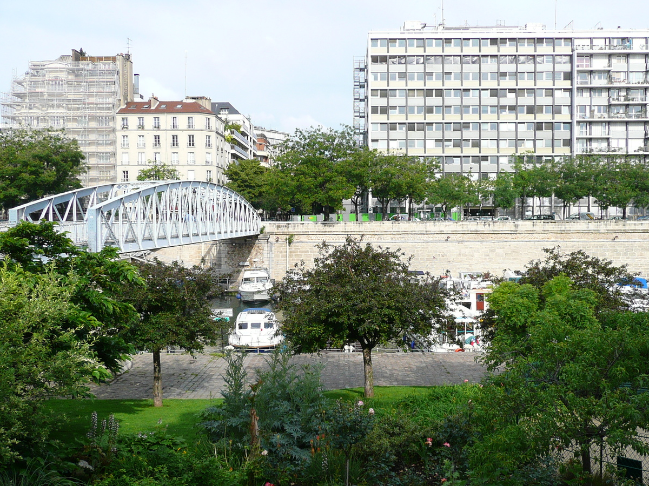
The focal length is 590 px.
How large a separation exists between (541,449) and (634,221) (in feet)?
150

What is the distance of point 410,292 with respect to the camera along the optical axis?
45.7 feet

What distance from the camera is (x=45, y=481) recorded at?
24.5ft

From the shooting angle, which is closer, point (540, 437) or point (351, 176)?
point (540, 437)

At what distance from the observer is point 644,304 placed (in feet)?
65.1

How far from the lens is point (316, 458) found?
8.81m

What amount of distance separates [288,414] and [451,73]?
58.4m

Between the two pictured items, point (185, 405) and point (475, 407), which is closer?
point (475, 407)

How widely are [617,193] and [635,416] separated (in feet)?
164

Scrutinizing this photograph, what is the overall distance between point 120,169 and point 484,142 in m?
38.9

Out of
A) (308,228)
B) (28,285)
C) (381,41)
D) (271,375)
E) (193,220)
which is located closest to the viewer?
(28,285)

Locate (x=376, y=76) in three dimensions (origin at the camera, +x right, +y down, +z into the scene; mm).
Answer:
(5529, -17789, 62381)

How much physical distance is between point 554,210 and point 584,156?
10.6 metres

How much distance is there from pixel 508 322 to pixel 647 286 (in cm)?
2941

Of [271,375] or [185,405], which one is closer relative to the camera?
[271,375]

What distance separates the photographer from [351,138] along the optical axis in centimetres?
5223

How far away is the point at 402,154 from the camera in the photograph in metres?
59.0

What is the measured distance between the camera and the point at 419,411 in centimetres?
1149

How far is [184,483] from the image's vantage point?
7.67 metres

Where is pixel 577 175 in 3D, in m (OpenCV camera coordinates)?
(22.80, -6.07, 52.14)

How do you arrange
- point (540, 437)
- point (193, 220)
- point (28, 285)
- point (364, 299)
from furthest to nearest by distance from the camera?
1. point (193, 220)
2. point (364, 299)
3. point (28, 285)
4. point (540, 437)

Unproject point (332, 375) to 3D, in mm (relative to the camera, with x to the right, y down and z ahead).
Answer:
(236, 3887, 17174)

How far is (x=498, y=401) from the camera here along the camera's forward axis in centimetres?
708
